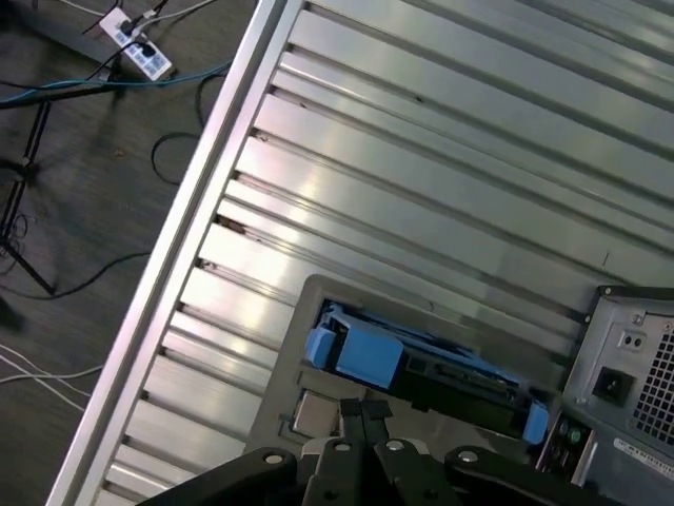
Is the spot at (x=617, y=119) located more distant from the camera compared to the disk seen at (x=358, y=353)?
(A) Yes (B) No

A

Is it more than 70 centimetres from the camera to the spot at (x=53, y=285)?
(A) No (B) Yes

B

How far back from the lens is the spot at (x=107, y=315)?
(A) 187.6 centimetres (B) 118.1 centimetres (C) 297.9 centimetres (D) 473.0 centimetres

B

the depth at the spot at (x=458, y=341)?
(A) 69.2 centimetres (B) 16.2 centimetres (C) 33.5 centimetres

C

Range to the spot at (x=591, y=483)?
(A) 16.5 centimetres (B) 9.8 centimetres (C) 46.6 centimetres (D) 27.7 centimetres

D

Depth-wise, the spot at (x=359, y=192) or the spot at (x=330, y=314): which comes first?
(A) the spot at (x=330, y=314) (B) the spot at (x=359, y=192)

A

